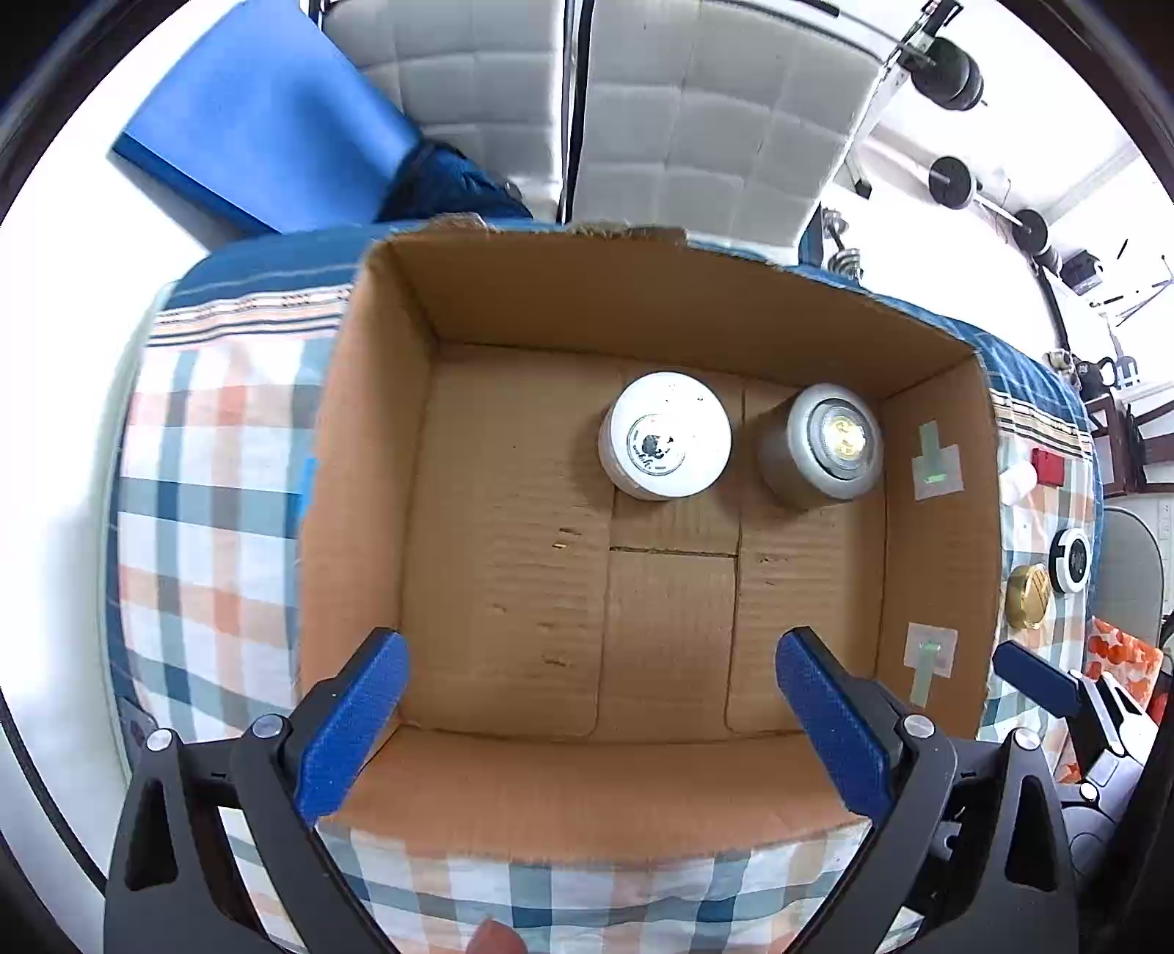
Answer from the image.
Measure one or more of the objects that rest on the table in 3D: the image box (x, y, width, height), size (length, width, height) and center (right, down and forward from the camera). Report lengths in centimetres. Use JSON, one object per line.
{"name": "white and black round object", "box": [757, 384, 126, 125], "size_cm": [6.6, 6.4, 5.4], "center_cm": [13.3, -1.6, 24.3]}

